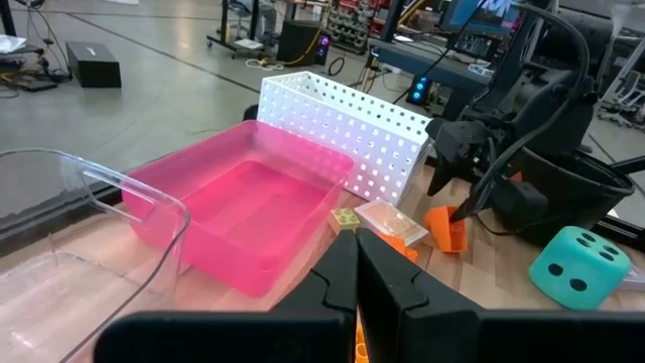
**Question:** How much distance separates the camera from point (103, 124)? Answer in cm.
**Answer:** 233.9

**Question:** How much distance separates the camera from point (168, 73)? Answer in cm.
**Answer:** 348.9

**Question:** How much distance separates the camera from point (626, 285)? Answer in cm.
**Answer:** 47.9

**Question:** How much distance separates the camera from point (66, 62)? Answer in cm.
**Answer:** 310.1

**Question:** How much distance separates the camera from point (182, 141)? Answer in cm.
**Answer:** 237.8

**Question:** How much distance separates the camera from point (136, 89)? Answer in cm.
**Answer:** 298.1

